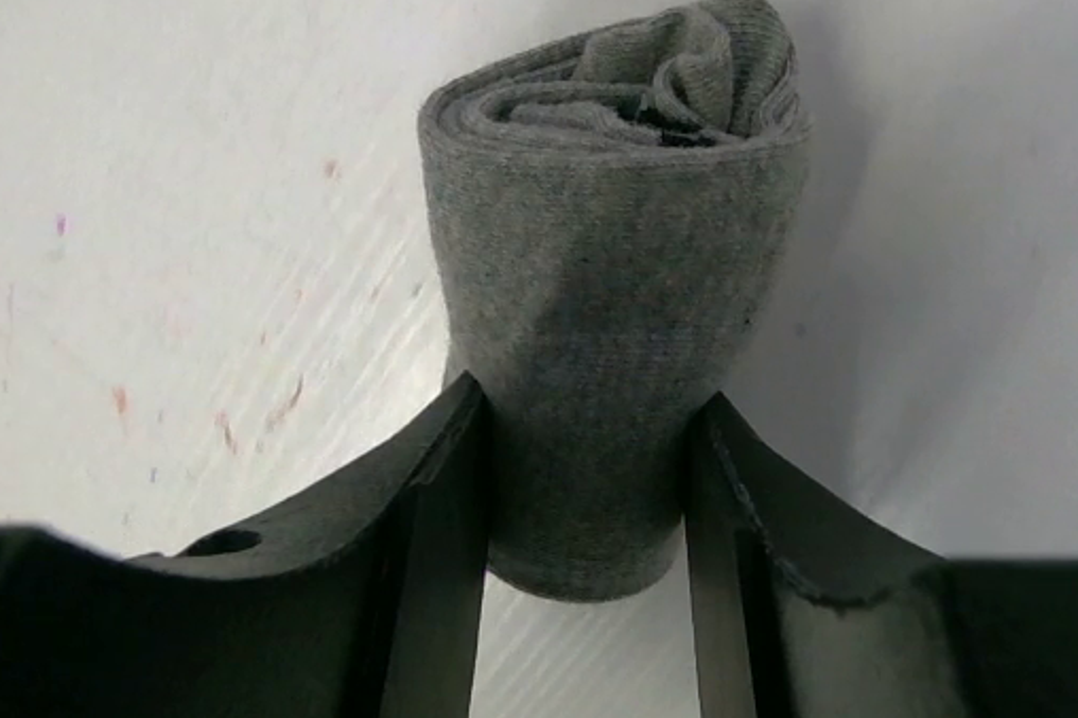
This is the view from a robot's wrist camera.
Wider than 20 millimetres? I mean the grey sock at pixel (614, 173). yes
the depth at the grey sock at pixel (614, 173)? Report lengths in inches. 3.9 inches
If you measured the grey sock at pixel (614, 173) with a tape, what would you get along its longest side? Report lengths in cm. 8.8 centimetres
